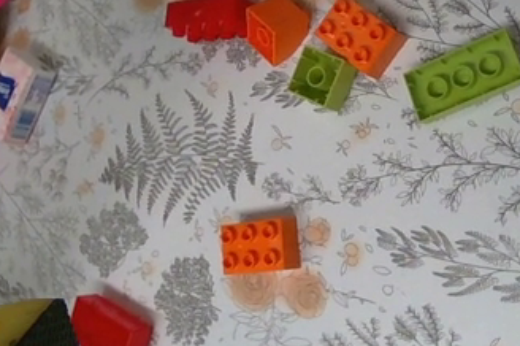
Q: Which way, rightward or leftward in the camera's view, must the light green lego at (481, 69) be slid to knock into the orange lego at (357, 34)?
A: Leftward.
Q: If you faced the camera, which of your ears, right or left, would be farther from the light green lego at (481, 69)?
A: Right.
Q: Is the claim 'the orange lego at (357, 34) is not on the left side of the photo' correct?
A: Yes.
